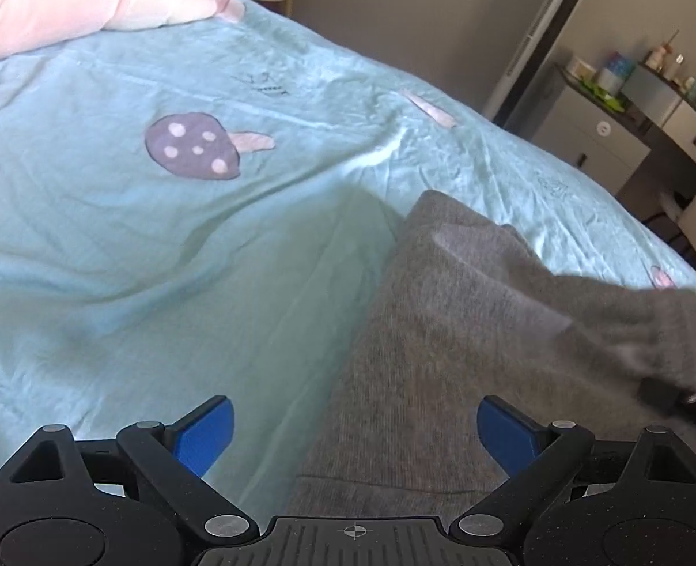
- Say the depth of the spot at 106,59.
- I'd estimate 36.6 centimetres.
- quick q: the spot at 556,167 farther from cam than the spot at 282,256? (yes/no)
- Yes.
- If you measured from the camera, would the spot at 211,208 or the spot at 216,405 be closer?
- The spot at 216,405 is in front.
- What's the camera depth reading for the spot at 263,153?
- The depth is 34.1 centimetres.
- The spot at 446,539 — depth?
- Around 5.6 centimetres.
